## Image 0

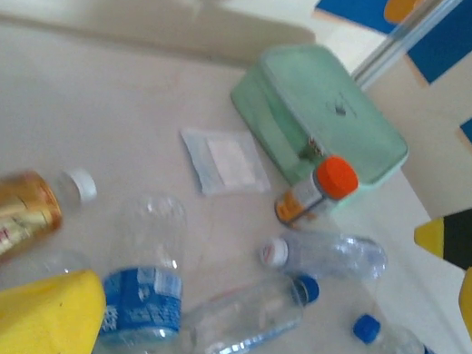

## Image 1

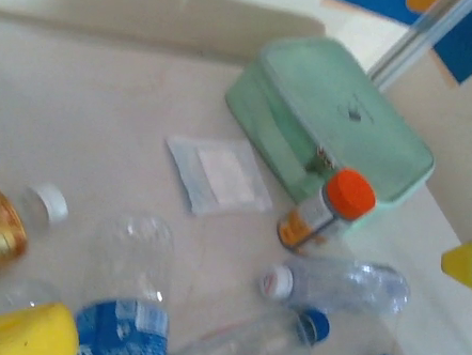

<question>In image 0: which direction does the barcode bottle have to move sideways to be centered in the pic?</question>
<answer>Right.</answer>
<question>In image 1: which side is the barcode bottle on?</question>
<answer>Left.</answer>
